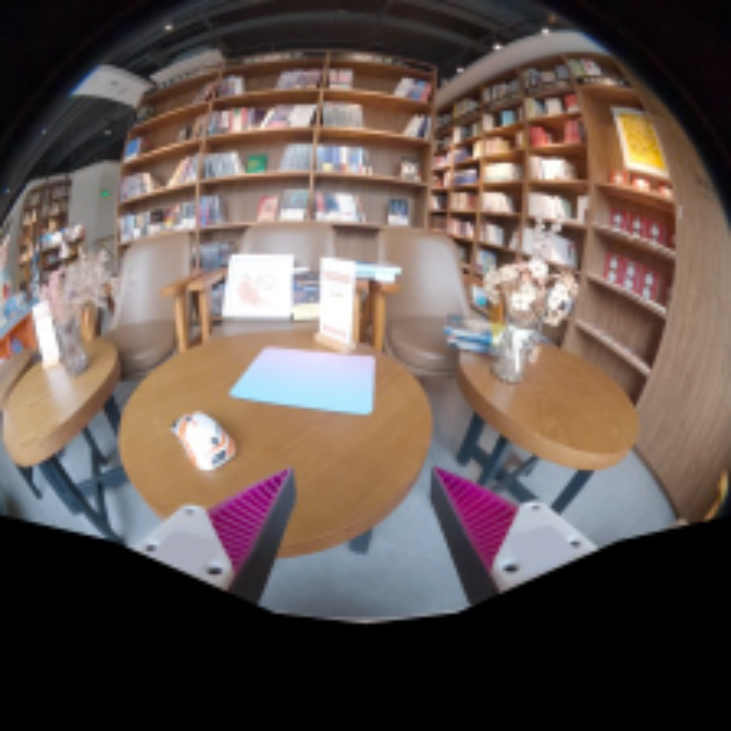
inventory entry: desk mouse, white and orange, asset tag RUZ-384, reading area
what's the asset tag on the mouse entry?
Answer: it's RUZ-384
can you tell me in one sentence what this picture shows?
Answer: it's a cozy book-lined room with wooden tables and padded chairs, seen from a gripper facing a table with a mouse and a pastel mat on it.
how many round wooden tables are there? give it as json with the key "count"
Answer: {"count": 3}
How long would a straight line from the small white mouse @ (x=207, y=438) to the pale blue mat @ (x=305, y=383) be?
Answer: Between the small white mouse @ (x=207, y=438) and the pale blue mat @ (x=305, y=383), the distance is 0.237 metres.
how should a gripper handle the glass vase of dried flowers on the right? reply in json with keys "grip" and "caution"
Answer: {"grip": "hold the glass body gently and keep it upright", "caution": "glass can break and dried flowers crumble easily, so don't squeeze hard or brush the blooms"}
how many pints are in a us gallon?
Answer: there are 8 pints in a us gallon.
